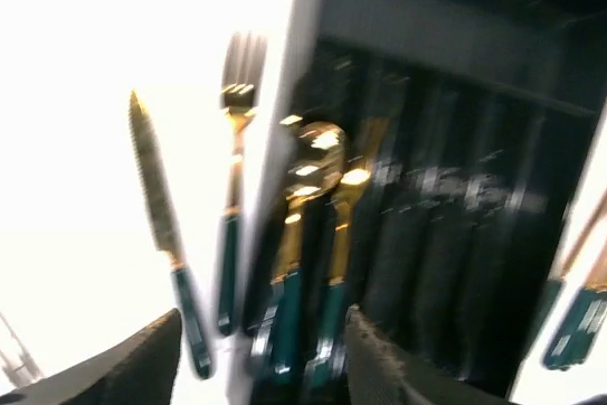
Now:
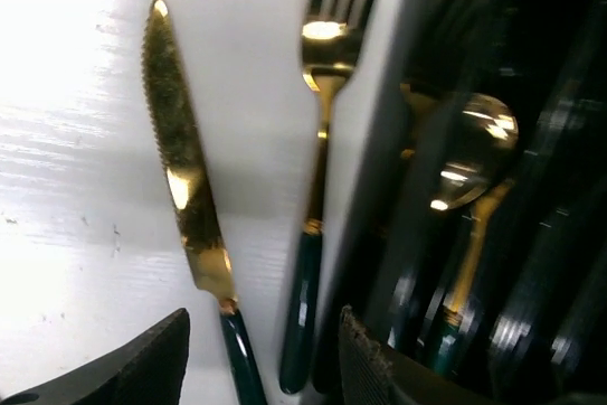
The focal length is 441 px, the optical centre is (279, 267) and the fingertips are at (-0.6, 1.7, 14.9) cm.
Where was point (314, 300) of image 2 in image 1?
[237, 263]
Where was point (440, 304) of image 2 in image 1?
[325, 270]
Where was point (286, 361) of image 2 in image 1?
[222, 314]
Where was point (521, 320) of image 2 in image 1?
[385, 282]
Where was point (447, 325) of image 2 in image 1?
[332, 285]
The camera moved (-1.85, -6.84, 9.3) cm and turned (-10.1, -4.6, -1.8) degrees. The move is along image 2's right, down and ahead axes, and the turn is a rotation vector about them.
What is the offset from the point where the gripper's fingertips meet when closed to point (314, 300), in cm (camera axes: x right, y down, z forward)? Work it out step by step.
Same point in image 1: (237, 263)
Lens distortion: small
With the camera's turn undone = (237, 263) rotated by (10.1, 4.6, 1.8) degrees = (274, 184)
Shift in y = 184 - 300 = -116 px
Pixels from centre = 184 - 267 = -83 px
Depth = (focal length * move down - pixels from centre * move ahead) / shift = (441 * (-6.84) - (-83) * 9.3) / (-116) = (-3016.44 - (-771.9)) / (-116) = -2244.54 / (-116) = 19.3 cm
Right of the camera = (x - centre x) * depth / focal length = (314 - 279) * 19.3 / 441 = 1.5 cm
Down from the camera = (y - centre y) * depth / focal length = (300 - 267) * 19.3 / 441 = 1.4 cm
From the fingertips = (right, down, depth) - fingertips = (1.5, 1.4, 19.3) - (-0.6, 1.7, 14.9) = (2.1, -0.3, 4.4) cm
If I closed now, would that point be between the fingertips? no
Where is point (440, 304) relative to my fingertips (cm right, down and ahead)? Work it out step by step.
Same point in image 1: (325, 270)
Lens distortion: small
With the camera's turn undone = (325, 270) rotated by (10.1, 4.6, 1.8) degrees = (363, 193)
Shift in y = 193 - 304 = -111 px
Pixels from centre = 193 - 267 = -74 px
Depth = (focal length * move down - pixels from centre * move ahead) / shift = (441 * (-6.84) - (-74) * 9.3) / (-111) = (-3016.44 - (-688.2)) / (-111) = -2328.24 / (-111) = 21.0 cm
Right of the camera = (x - centre x) * depth / focal length = (440 - 279) * 21.0 / 441 = 7.7 cm
Down from the camera = (y - centre y) * depth / focal length = (304 - 267) * 21.0 / 441 = 1.8 cm
From the fingertips = (right, down, depth) - fingertips = (7.7, 1.8, 21.0) - (-0.6, 1.7, 14.9) = (8.3, 0.1, 6.1) cm
If I closed now, would that point be between the fingertips? no
